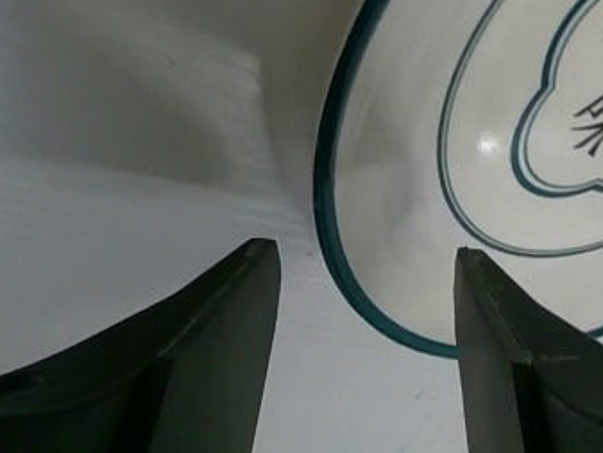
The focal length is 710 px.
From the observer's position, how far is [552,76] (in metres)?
0.161

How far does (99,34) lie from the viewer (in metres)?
0.126

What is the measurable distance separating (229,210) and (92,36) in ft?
0.168

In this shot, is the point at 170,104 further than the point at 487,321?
Yes

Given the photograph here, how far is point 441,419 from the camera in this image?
26.4 centimetres

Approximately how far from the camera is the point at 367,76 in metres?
0.145

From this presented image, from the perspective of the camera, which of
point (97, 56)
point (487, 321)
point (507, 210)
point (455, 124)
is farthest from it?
point (507, 210)

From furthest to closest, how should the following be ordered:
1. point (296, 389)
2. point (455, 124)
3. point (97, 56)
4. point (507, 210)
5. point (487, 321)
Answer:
point (296, 389)
point (507, 210)
point (455, 124)
point (97, 56)
point (487, 321)

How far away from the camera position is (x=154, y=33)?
0.422 feet

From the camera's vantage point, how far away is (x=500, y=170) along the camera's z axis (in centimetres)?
17.8

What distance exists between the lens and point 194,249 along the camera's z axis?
16.8 cm

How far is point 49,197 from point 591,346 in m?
0.108

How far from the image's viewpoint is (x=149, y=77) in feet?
0.442

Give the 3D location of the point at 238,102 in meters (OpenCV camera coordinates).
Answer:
(-0.012, -0.025, 0.144)

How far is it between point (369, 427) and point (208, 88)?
0.502 feet

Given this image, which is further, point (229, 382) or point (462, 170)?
point (462, 170)

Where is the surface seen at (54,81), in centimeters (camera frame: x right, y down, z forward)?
(-4.4, -2.6, 13.0)

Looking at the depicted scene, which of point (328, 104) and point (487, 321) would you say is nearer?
point (487, 321)

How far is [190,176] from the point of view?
153 mm

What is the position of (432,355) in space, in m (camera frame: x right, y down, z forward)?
(0.043, 0.042, 0.228)

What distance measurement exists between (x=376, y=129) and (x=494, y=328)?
0.230ft

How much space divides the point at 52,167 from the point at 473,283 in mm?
84

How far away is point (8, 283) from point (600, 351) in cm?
12.4
